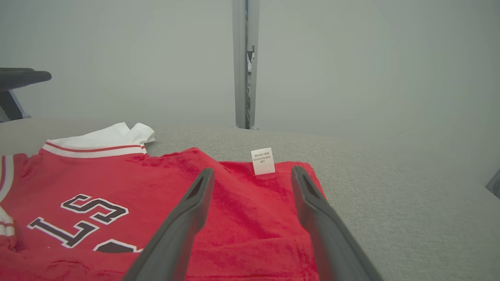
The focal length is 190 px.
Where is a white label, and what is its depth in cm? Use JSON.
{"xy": [263, 160], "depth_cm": 22.9}
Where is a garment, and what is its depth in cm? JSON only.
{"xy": [91, 194], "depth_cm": 20.4}
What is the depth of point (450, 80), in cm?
49.5
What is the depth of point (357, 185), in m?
0.248
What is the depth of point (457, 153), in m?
0.588
